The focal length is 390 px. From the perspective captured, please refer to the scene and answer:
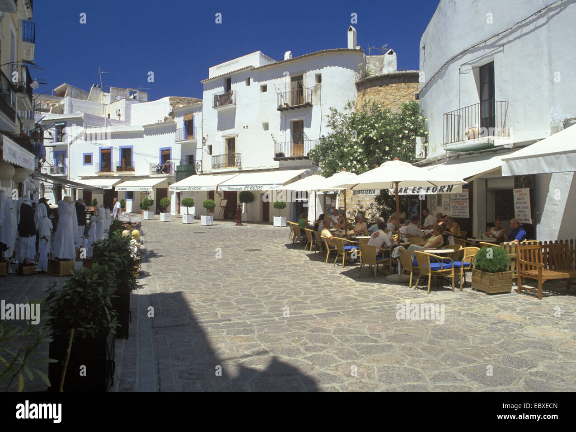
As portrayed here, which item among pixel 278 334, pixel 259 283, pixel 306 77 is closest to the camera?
pixel 278 334

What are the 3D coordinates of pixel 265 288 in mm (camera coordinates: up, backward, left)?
(-1384, -7491, 423)

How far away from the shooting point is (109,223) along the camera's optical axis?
42.2ft

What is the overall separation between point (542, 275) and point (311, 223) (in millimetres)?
10102

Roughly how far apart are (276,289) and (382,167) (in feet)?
11.4

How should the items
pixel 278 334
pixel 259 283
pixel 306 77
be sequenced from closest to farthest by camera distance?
pixel 278 334
pixel 259 283
pixel 306 77

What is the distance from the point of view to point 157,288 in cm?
751

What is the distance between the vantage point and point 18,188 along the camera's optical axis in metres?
15.5

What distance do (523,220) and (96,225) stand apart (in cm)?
1159

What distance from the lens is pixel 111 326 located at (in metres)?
3.18

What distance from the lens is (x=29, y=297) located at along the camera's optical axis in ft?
21.2

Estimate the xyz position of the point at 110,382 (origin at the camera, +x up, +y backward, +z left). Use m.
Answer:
(-1.45, -3.41, 1.55)

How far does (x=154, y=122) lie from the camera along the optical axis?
36.7 m

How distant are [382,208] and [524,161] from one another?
991 cm

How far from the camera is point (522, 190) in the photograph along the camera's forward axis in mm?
9023

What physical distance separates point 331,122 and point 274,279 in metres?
15.3

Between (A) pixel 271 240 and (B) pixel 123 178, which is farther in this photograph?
(B) pixel 123 178

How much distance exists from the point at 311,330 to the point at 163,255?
775 cm

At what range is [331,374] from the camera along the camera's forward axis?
3.73 meters

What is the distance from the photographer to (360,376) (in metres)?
3.69

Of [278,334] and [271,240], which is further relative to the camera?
[271,240]

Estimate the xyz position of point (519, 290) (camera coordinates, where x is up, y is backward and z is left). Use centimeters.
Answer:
(-129, -685, -404)
